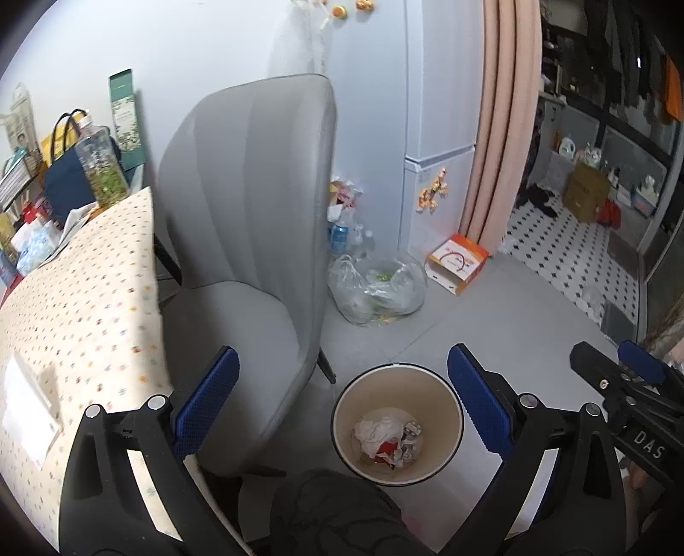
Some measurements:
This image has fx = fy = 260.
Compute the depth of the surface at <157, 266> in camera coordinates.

95.9 cm.

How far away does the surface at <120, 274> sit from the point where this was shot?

24.5 cm.

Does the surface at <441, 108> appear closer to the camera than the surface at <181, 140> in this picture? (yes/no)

No.

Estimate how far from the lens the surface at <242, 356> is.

49.3 cm.

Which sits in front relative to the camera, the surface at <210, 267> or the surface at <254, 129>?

The surface at <254, 129>.

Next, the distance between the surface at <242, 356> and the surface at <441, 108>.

89.7 cm.

